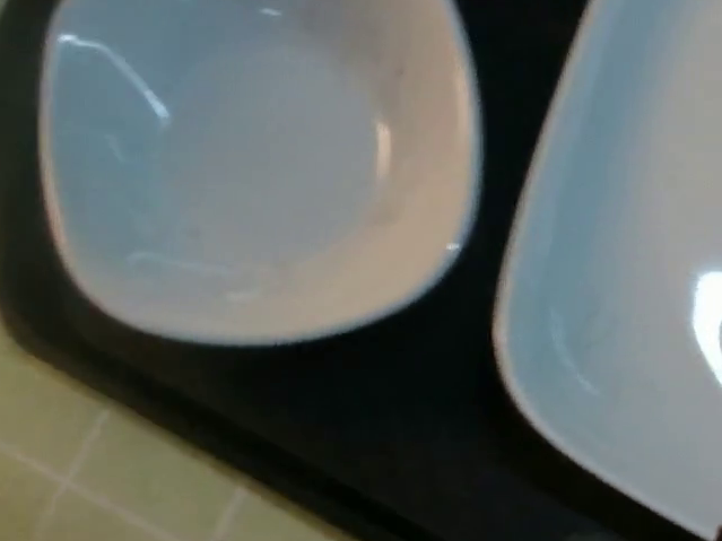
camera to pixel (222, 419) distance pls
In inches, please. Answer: around 12.1 in
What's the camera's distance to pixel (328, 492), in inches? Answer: around 11.7 in
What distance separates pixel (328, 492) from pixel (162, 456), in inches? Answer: around 2.1 in
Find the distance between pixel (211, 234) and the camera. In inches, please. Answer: around 12.7 in
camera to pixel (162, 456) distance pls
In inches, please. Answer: around 12.1 in
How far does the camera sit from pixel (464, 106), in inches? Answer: around 12.1 in
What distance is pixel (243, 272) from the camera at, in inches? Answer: around 12.4 in
